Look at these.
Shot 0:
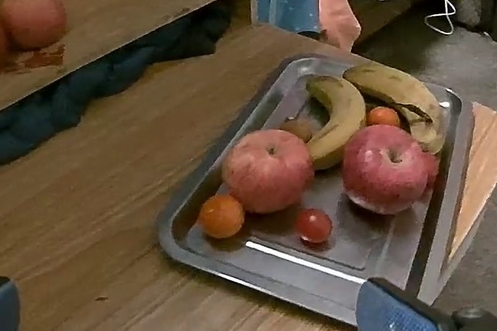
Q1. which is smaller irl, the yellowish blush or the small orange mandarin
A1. The small orange mandarin.

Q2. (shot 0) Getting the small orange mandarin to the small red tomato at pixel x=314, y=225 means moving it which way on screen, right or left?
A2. Right.

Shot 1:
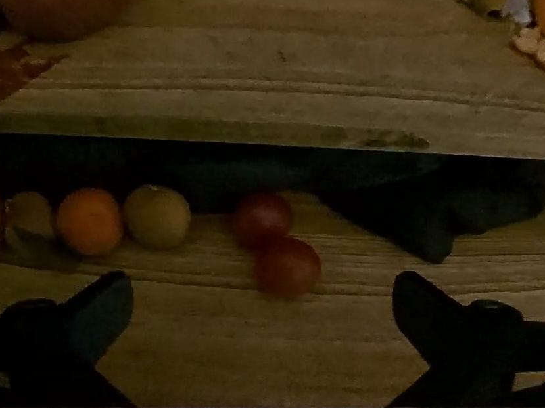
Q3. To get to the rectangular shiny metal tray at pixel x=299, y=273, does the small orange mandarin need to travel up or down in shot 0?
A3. Down.

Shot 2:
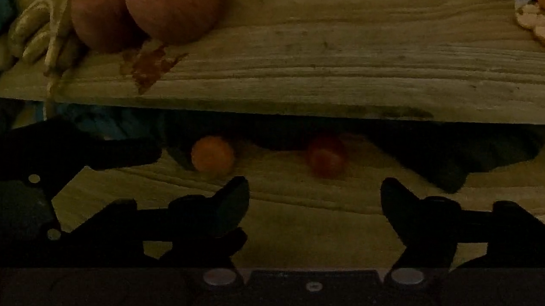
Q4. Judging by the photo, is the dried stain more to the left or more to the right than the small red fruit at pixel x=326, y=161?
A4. Left.

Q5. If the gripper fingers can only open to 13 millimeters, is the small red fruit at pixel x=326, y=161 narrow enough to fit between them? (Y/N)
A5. N.

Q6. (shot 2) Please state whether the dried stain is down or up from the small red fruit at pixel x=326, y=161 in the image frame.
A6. Up.

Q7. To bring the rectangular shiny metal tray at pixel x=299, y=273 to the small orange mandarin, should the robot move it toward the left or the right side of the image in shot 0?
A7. Left.

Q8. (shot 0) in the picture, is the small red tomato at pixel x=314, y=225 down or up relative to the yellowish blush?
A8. Down.

